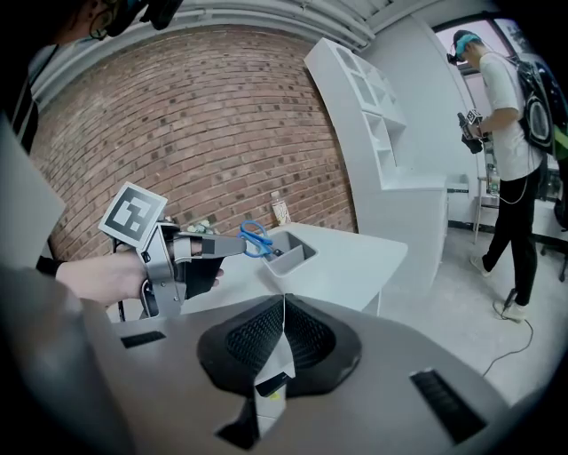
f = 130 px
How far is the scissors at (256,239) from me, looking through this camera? It's about 0.24 m away.
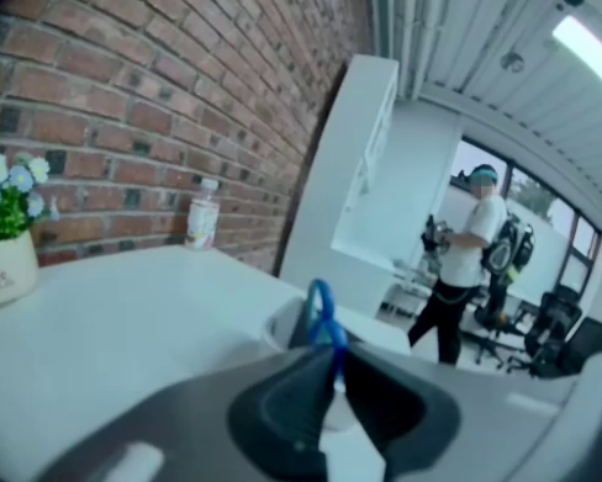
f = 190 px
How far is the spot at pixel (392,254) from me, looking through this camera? It's about 1.98 m away.
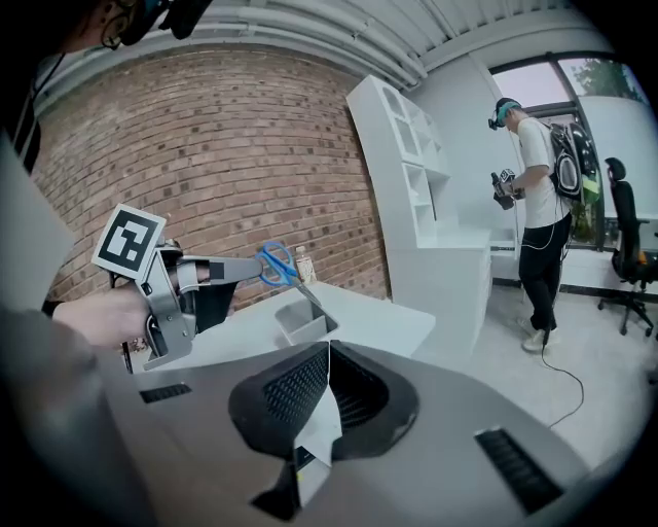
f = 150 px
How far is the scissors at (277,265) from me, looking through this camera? It's about 0.23 m away.
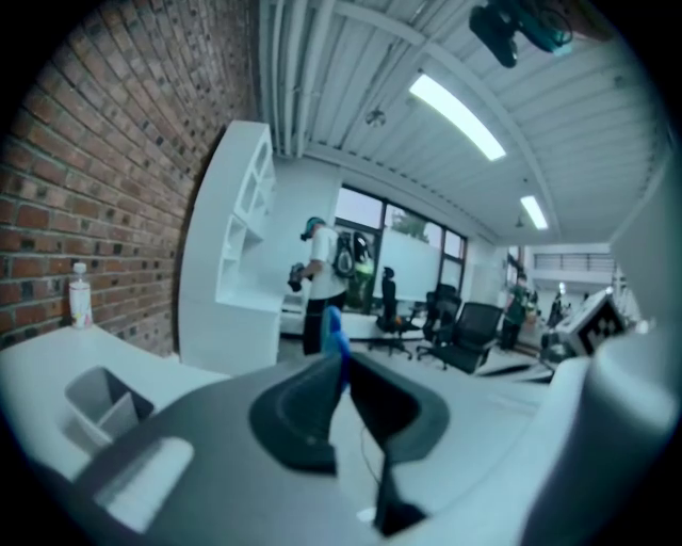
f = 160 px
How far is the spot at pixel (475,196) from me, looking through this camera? It's about 2.44 m away.
